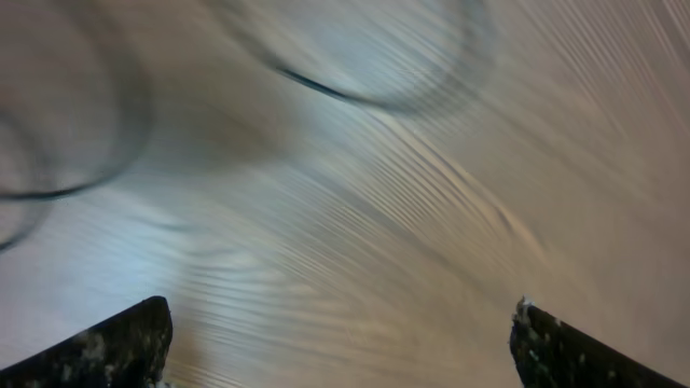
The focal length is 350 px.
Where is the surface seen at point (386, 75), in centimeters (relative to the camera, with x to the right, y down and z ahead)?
(3.0, -8.7, 25.7)

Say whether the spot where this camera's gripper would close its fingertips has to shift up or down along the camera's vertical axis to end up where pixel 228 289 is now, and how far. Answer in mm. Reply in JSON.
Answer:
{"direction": "down", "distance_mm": 46}

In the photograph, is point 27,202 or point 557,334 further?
point 27,202

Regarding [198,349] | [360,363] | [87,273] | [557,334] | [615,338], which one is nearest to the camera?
[557,334]

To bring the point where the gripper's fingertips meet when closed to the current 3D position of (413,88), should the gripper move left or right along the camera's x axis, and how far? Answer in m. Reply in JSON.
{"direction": "right", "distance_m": 0.052}

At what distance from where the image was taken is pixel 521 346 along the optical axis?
0.295ft

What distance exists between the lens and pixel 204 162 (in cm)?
25.0

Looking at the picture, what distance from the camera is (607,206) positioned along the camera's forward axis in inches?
14.19

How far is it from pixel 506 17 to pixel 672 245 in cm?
35.8

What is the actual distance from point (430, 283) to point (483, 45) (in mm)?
217

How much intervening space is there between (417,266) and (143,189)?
0.239m

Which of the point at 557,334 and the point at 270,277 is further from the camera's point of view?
the point at 270,277

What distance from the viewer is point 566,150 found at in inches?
12.64

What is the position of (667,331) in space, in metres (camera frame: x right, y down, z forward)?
(0.441, 0.187, 0.476)

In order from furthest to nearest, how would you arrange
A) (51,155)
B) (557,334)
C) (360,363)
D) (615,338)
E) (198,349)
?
(615,338)
(360,363)
(198,349)
(51,155)
(557,334)

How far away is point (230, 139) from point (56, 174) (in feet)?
0.377

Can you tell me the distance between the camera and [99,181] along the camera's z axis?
239mm

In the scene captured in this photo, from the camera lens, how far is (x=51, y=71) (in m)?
0.210

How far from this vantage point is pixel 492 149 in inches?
11.90

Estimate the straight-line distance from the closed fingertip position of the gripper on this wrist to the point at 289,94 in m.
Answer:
0.188

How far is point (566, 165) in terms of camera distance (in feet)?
1.075

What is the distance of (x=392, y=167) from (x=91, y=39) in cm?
21.9

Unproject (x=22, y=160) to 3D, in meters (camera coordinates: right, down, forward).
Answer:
(-0.209, -0.022, 0.224)

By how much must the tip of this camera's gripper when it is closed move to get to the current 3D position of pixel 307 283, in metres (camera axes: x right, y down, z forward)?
(-0.033, 0.046, 0.216)

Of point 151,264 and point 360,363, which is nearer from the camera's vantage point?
point 151,264

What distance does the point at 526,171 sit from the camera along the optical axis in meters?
0.320

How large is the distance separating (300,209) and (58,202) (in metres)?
0.167
